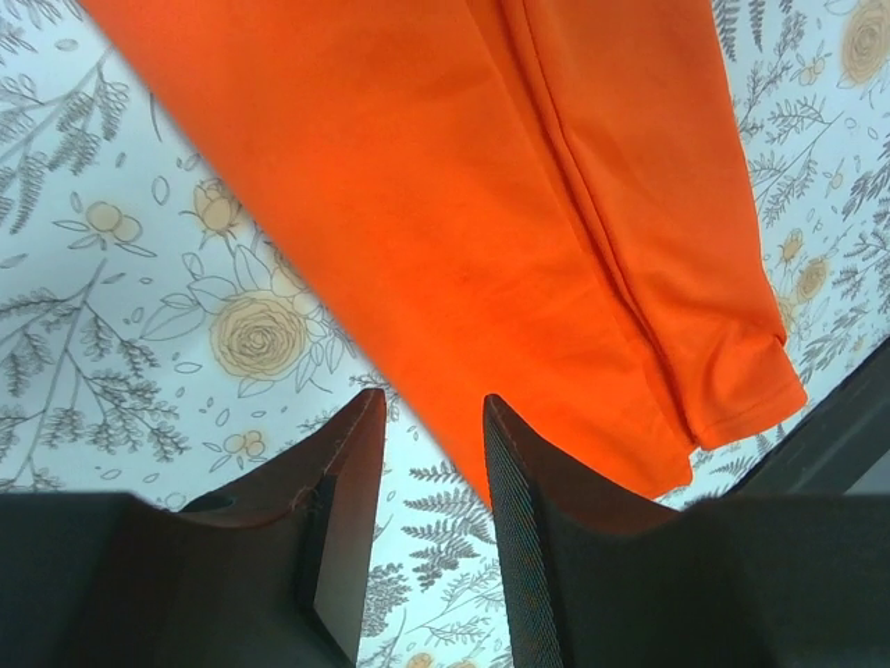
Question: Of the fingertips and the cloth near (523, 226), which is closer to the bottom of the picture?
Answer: the fingertips

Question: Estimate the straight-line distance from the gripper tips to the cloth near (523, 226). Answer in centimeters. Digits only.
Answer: 12.9

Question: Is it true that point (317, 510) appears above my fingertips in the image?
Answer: no

